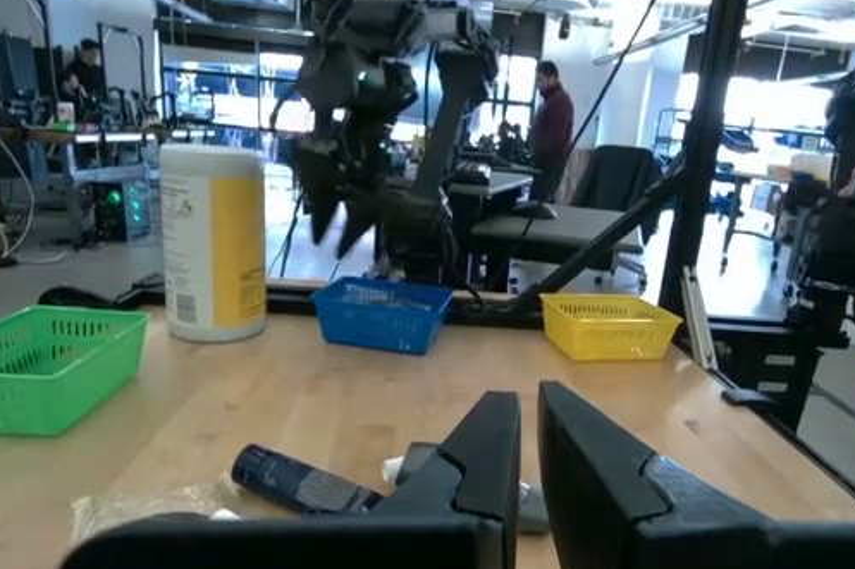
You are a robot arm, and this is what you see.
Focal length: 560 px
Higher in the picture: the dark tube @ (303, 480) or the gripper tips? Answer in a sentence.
The gripper tips are higher in the picture.
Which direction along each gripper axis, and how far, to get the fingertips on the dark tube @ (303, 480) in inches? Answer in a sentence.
Measured from the fingertips in the gripper frame, the dark tube @ (303, 480) lies 4.7 inches left, 6.9 inches down and 8.1 inches forward.
